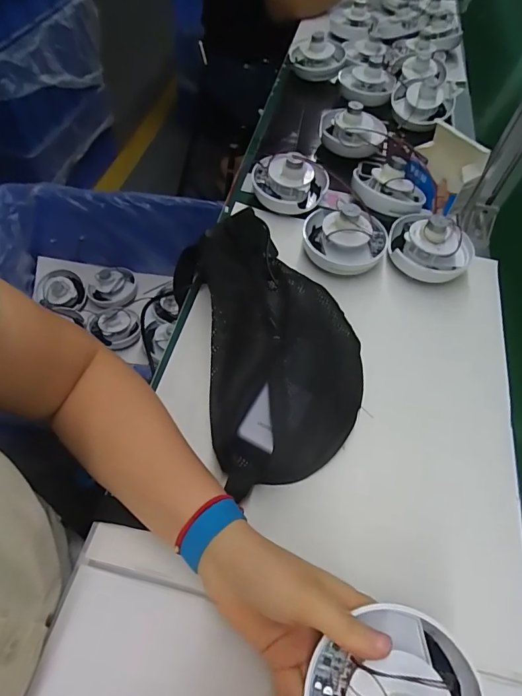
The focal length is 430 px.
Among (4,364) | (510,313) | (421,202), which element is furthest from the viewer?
(510,313)

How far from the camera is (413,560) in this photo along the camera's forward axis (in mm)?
403

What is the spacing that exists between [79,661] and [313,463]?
243 millimetres

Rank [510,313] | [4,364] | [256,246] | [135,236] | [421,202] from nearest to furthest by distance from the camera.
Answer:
[4,364] → [256,246] → [421,202] → [135,236] → [510,313]

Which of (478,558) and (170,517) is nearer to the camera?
(170,517)

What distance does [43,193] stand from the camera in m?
0.787

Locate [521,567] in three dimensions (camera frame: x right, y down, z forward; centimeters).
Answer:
(22.9, 19.3, 37.6)

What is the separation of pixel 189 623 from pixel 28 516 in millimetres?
158

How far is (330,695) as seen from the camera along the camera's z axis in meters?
0.265

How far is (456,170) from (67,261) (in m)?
0.760

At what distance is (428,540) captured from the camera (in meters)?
0.408

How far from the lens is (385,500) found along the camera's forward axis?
0.423m

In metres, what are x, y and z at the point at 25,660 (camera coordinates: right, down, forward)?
(-0.148, 0.196, 0.268)

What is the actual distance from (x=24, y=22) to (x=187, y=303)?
99.7 cm

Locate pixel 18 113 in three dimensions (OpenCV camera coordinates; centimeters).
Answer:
(-66.6, -64.6, 117.8)

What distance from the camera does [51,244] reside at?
0.882 metres

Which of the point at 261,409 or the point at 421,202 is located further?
the point at 421,202

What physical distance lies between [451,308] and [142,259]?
0.661m

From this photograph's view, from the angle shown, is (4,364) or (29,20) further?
(29,20)

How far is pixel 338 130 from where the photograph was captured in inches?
25.57

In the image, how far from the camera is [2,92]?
3.409 feet

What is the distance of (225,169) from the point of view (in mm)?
1344

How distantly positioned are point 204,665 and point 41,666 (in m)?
0.122
